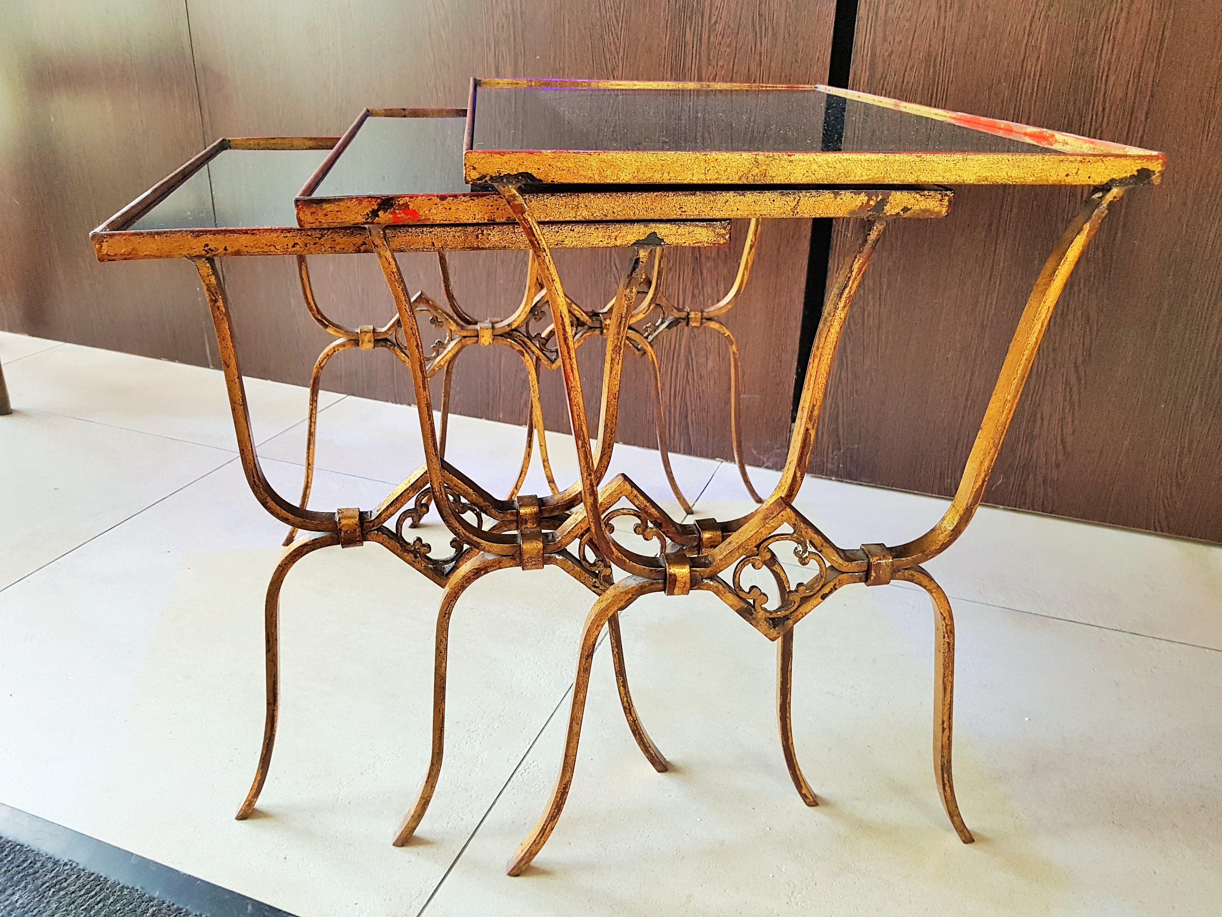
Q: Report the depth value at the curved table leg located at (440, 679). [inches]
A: ~37.7 in
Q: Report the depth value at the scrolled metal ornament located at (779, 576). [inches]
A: ~36.4 in
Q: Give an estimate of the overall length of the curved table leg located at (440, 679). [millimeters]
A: ~205 mm
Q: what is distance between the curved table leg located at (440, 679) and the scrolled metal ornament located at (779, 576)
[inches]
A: ~9.7 in
